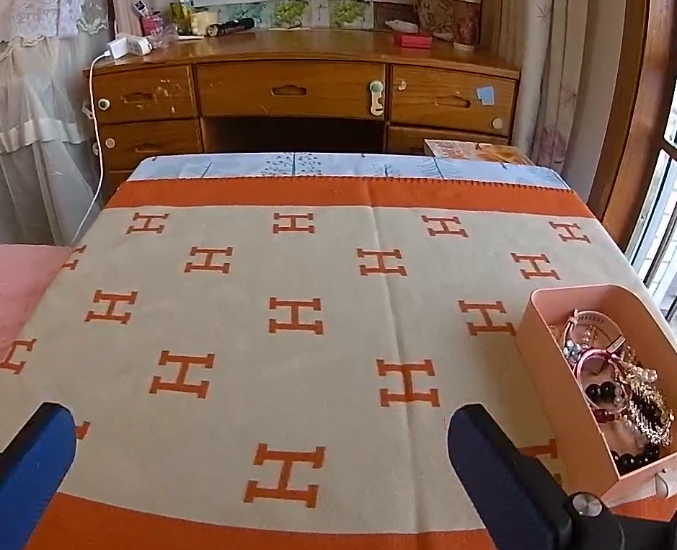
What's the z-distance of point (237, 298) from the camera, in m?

0.397 m

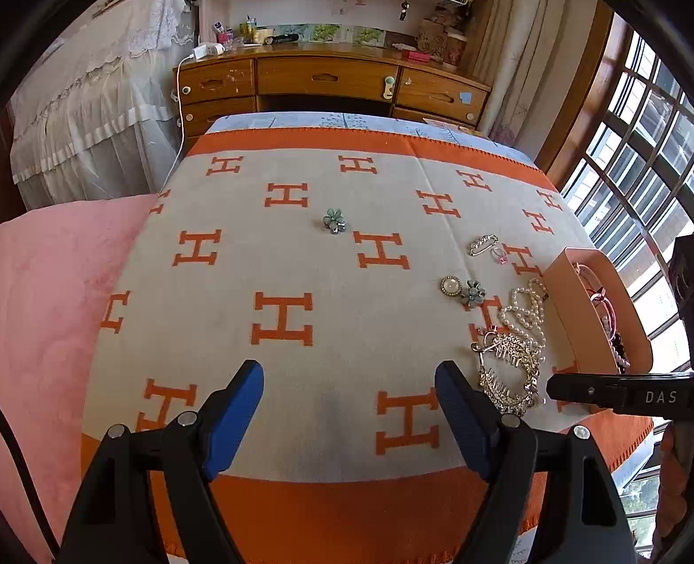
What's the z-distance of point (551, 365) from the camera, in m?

0.196 m

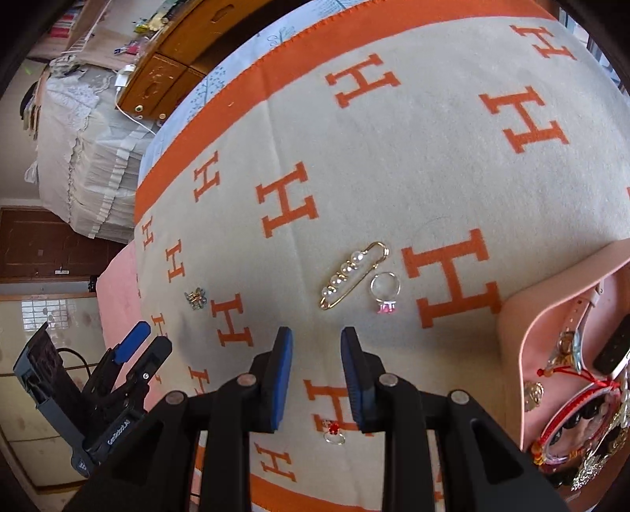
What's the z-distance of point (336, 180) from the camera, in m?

0.143 m

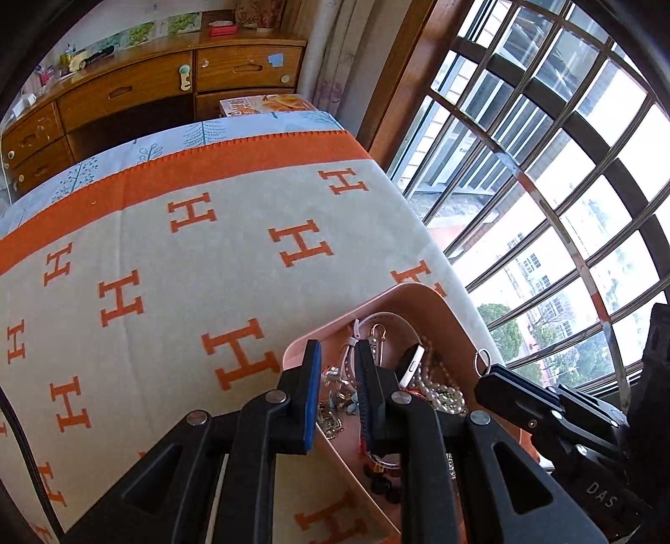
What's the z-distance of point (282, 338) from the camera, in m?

0.189 m

